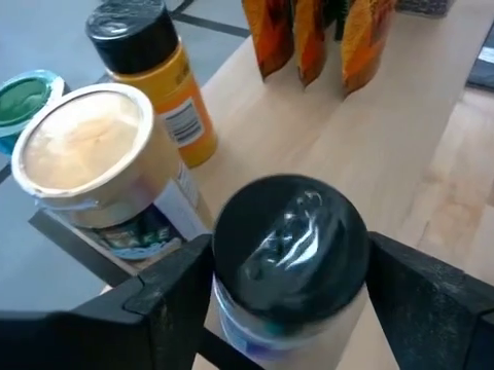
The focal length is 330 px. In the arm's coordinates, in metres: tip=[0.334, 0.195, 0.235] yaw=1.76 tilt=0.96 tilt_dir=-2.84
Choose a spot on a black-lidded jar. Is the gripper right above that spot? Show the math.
Black-lidded jar: at (289, 255)
Going straight down, the gripper lands at: (283, 245)
Error right in the image ≈ 0.003 m
Error up in the image ≈ -0.011 m
Image right, in the arm's axes = (cos(yaw), sin(yaw)) = (cos(1.76), sin(1.76)) = (-0.188, 0.982)
Image up, in the arm's axes = (-sin(yaw), cos(yaw)) = (-0.982, -0.188)
Move = error right × image right + error up × image up = 0.003 × (-0.188, 0.982) + (-0.011) × (-0.982, -0.188) = (0.010, 0.005) m
Goal = tip + move = (0.334, 0.195) + (0.010, 0.005) = (0.344, 0.200) m
Distance to move = √(0.010² + 0.005²) = 0.011 m
Lined up (within 0.02 m)? 0.011 < 0.02, so yes
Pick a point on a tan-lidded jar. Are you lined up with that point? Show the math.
Tan-lidded jar: at (91, 139)
Going straight down, the gripper lands at: (283, 245)
Error right in the image ≈ -0.071 m
Error up in the image ≈ 0.043 m
Image right, in the arm's axes = (cos(yaw), sin(yaw)) = (cos(1.76), sin(1.76)) = (-0.188, 0.982)
Image up, in the arm's axes = (-sin(yaw), cos(yaw)) = (-0.982, -0.188)
Move = error right × image right + error up × image up = -0.071 × (-0.188, 0.982) + 0.043 × (-0.982, -0.188) = (-0.029, -0.078) m
Goal = tip + move = (0.334, 0.195) + (-0.029, -0.078) = (0.305, 0.117) m
Distance to move = √((-0.029)² + (-0.078)²) = 0.083 m
Lined up (within 0.02 m)? 0.083 ≥ 0.02, so no
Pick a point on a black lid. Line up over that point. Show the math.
Black lid: at (135, 38)
Going straight down, the gripper lands at: (283, 245)
Error right in the image ≈ -0.067 m
Error up in the image ≈ 0.111 m
Image right, in the arm's axes = (cos(yaw), sin(yaw)) = (cos(1.76), sin(1.76)) = (-0.188, 0.982)
Image up, in the arm's axes = (-sin(yaw), cos(yaw)) = (-0.982, -0.188)
Move = error right × image right + error up × image up = -0.067 × (-0.188, 0.982) + 0.111 × (-0.982, -0.188) = (-0.096, -0.087) m
Goal = tip + move = (0.334, 0.195) + (-0.096, -0.087) = (0.238, 0.108) m
Distance to move = √((-0.096)² + (-0.087)²) = 0.130 m
Lined up to begin with (within 0.02 m)? 0.130 ≥ 0.02, so no
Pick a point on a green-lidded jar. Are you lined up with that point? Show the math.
Green-lidded jar: at (20, 100)
Going straight down, the gripper lands at: (283, 245)
Error right in the image ≈ -0.120 m
Error up in the image ≈ 0.077 m
Image right, in the arm's axes = (cos(yaw), sin(yaw)) = (cos(1.76), sin(1.76)) = (-0.188, 0.982)
Image up, in the arm's axes = (-sin(yaw), cos(yaw)) = (-0.982, -0.188)
Move = error right × image right + error up × image up = -0.120 × (-0.188, 0.982) + 0.077 × (-0.982, -0.188) = (-0.053, -0.132) m
Goal = tip + move = (0.334, 0.195) + (-0.053, -0.132) = (0.281, 0.063) m
Distance to move = √((-0.053)² + (-0.132)²) = 0.142 m
Lined up (within 0.02 m)? 0.142 ≥ 0.02, so no
